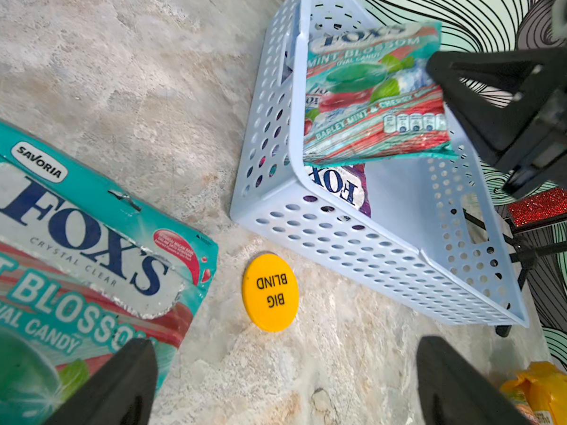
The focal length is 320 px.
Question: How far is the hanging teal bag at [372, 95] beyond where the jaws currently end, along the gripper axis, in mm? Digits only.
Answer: 180

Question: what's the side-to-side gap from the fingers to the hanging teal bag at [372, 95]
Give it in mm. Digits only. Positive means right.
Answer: +67

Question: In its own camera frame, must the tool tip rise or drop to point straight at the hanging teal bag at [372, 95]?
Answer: up

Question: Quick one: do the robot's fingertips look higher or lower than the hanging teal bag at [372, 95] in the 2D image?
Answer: lower

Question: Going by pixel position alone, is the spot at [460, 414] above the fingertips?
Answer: no

